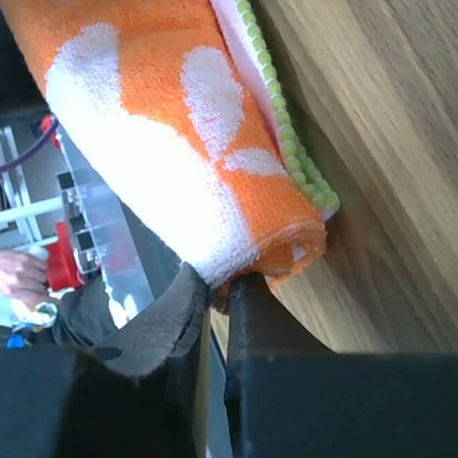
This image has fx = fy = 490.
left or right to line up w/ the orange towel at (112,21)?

It's left for the orange towel.

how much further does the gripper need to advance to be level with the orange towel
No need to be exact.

It's 4 centimetres.

